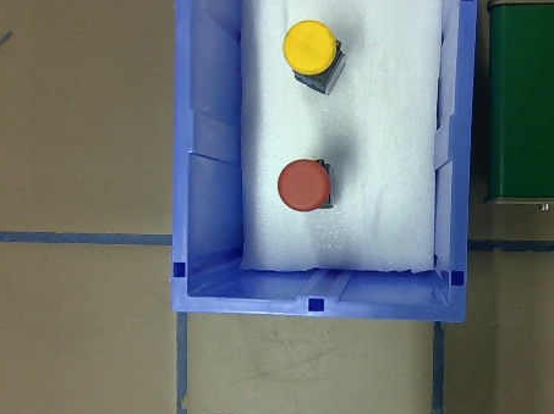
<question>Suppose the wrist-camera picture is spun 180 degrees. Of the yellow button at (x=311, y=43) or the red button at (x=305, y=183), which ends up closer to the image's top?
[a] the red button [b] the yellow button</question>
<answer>[a] the red button</answer>
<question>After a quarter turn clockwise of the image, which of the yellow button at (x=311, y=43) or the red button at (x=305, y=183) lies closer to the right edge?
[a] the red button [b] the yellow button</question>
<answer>[b] the yellow button</answer>
